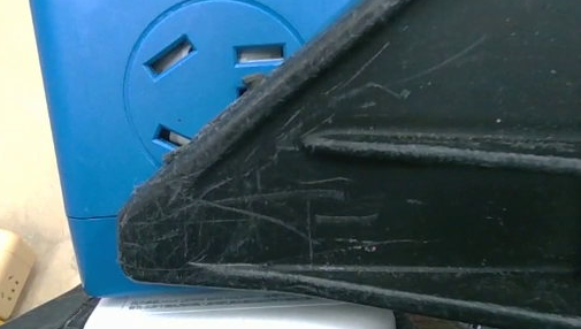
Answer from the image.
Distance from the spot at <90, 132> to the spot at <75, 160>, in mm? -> Somewhere around 5 millimeters.
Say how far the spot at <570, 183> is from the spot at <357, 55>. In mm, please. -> 36 millimeters
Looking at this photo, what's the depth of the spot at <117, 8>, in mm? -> I'd say 76 millimeters.
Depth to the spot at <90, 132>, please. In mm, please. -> 80 millimeters.
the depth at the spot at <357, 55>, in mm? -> Its depth is about 68 millimeters.
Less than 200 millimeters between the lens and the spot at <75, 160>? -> Yes
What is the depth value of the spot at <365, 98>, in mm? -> That's 70 millimeters.
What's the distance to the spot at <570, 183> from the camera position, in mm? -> Roughly 72 millimeters from the viewpoint.
